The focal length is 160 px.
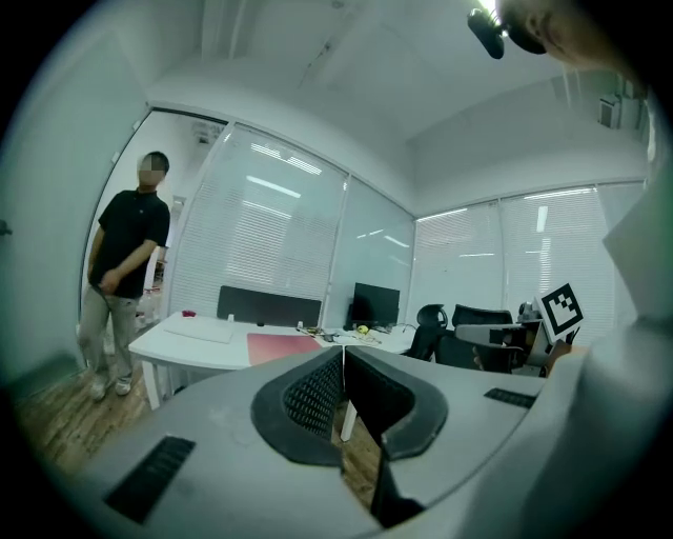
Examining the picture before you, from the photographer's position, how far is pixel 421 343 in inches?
37.68

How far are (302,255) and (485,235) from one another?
1934mm

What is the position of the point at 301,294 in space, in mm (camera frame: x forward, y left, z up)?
(1288, 312, -209)

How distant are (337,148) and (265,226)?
3.823 ft

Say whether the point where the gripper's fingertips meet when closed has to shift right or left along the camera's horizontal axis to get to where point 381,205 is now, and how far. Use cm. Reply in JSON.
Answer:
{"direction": "right", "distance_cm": 50.1}

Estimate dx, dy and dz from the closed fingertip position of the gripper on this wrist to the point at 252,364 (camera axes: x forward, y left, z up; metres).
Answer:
(0.446, 0.366, -0.346)

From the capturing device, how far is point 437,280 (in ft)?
5.792

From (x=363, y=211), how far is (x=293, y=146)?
0.948m

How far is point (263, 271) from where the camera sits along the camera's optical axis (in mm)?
1129

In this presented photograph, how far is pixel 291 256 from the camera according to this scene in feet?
4.098

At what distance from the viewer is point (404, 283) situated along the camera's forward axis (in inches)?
78.63

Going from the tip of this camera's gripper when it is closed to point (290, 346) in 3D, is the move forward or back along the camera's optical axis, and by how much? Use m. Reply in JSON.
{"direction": "forward", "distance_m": 0.727}

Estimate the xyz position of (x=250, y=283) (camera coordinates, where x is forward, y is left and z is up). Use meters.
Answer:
(1.078, 0.647, -0.107)

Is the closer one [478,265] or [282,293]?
[282,293]

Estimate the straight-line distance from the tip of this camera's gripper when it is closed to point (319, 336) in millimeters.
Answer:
1122

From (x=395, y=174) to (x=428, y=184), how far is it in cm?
53.3

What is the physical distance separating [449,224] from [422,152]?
4.878 feet

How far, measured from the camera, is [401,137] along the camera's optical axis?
2130 millimetres

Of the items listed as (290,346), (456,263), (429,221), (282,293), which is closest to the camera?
(290,346)

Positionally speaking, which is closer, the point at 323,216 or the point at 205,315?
the point at 205,315

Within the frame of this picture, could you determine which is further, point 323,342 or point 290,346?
point 323,342

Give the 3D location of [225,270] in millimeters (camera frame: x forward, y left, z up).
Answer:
(983, 800, -6)

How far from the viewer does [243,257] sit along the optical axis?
1.053m

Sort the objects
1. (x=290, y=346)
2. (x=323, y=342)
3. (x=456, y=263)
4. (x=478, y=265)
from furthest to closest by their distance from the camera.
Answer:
(x=456, y=263) → (x=478, y=265) → (x=323, y=342) → (x=290, y=346)

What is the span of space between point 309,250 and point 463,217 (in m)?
1.846

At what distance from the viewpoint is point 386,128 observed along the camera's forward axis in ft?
6.340

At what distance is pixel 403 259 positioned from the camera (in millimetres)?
1991
